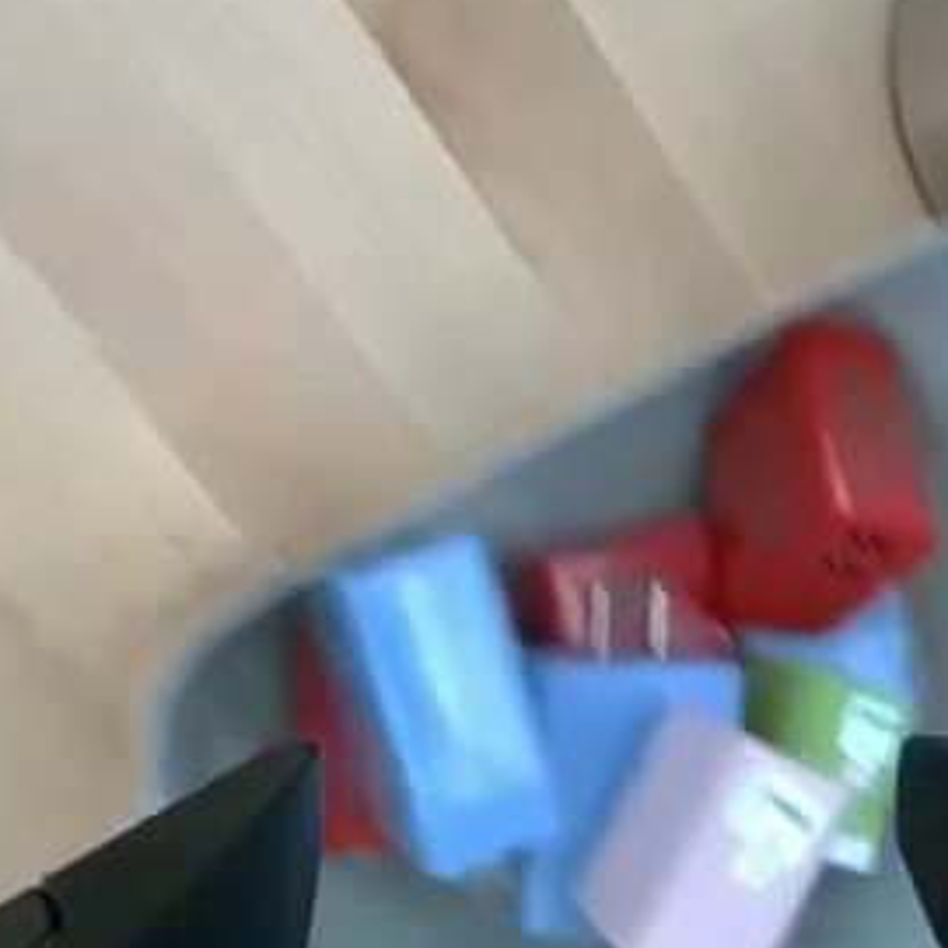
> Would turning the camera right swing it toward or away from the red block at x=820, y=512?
toward
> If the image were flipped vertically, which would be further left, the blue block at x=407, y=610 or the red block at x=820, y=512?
the blue block
